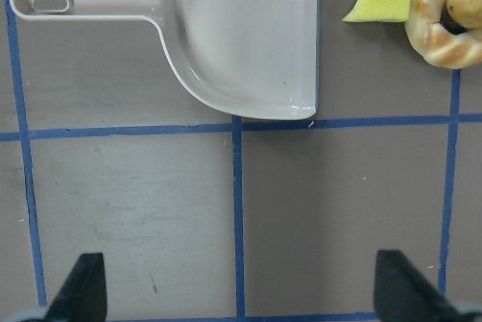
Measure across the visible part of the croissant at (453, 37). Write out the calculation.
Physical size ≈ 9.6 cm
Endpoints: (411, 0), (480, 61)
Size in pixels = √((480 − 411)² + (61 − 0)²) = 92 px
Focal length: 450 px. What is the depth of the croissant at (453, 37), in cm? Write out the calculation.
Distance from the camera = focal length × physical size / size in pixels = 450 × 9.6 / 92 = 47.0 cm
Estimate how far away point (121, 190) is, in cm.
51.2
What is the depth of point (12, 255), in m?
0.529
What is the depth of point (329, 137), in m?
0.498
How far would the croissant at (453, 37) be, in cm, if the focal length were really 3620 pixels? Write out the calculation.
Distance from the camera = focal length × physical size / size in pixels = 3620 × 9.6 / 92 = 377.7 cm
